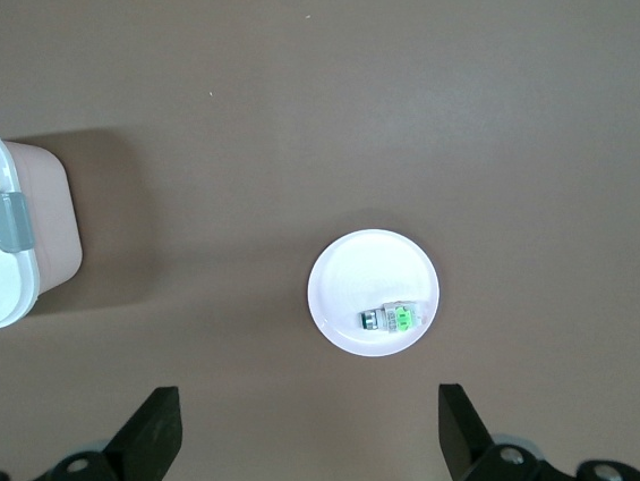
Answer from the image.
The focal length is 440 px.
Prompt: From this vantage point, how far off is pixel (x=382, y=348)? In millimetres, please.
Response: Relative to the camera, pixel (x=382, y=348) sits at a depth of 630 millimetres.

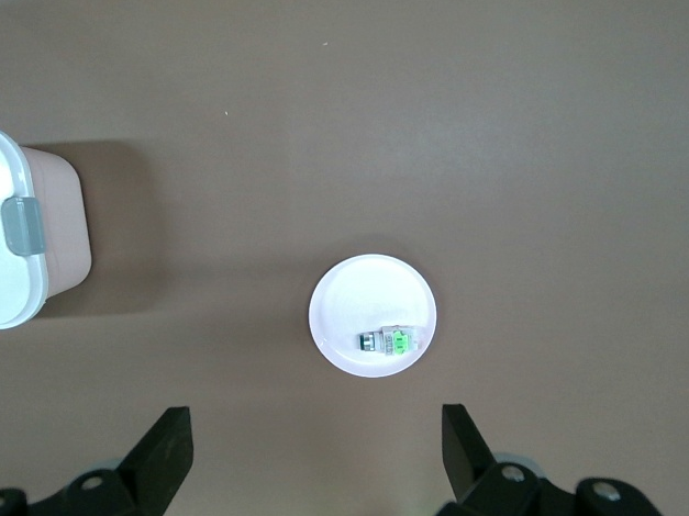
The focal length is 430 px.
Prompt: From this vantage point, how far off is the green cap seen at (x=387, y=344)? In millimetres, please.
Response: Relative to the camera, the green cap seen at (x=387, y=344) sits at a depth of 611 millimetres.

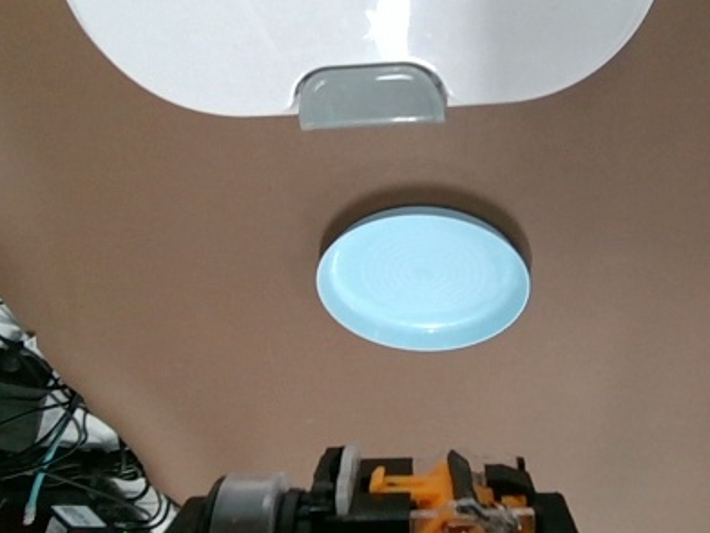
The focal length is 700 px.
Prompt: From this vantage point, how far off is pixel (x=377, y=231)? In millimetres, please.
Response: Relative to the camera, pixel (x=377, y=231) sits at a depth of 585 millimetres.

